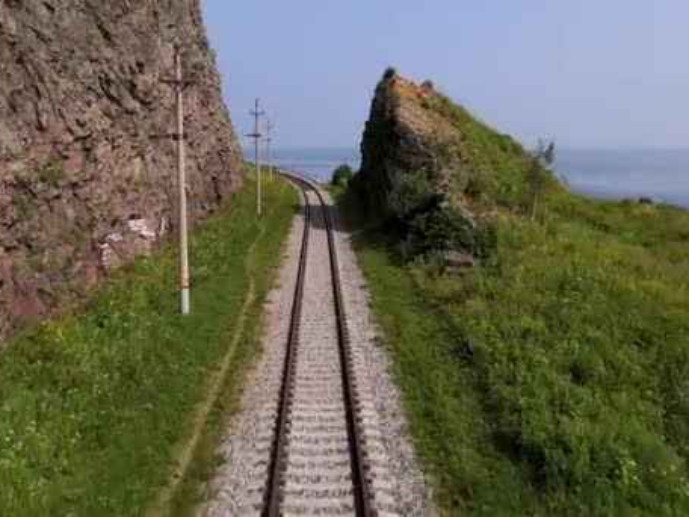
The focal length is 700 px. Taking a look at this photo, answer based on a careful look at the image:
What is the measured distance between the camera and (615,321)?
61.5 feet

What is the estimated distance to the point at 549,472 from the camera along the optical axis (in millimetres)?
11518

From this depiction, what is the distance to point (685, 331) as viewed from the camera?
18013 millimetres

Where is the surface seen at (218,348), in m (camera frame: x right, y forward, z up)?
(-3.18, 17.57, -2.27)

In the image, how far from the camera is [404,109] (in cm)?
4246

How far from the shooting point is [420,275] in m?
25.0

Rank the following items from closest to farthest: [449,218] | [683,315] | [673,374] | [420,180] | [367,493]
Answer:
[367,493], [673,374], [683,315], [449,218], [420,180]

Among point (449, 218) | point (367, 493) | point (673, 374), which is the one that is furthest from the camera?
point (449, 218)

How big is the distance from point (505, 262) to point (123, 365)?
14.3 meters

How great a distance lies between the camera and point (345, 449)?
469 inches

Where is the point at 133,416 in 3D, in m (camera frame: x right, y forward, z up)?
(-3.99, 13.21, -2.99)

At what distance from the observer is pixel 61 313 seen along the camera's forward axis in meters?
18.3

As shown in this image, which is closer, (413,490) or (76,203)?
(413,490)

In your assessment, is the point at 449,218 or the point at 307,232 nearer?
the point at 449,218

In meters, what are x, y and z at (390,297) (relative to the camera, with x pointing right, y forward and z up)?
(1.53, 23.11, -1.28)

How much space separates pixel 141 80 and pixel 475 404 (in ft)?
65.7

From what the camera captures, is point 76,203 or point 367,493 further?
point 76,203

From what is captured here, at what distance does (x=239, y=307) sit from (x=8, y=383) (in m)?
8.35

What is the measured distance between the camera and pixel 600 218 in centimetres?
4025

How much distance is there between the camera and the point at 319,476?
11.0 m

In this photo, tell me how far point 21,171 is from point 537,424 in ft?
46.4

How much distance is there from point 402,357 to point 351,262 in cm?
1339

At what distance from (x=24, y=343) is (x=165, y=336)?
3.16m
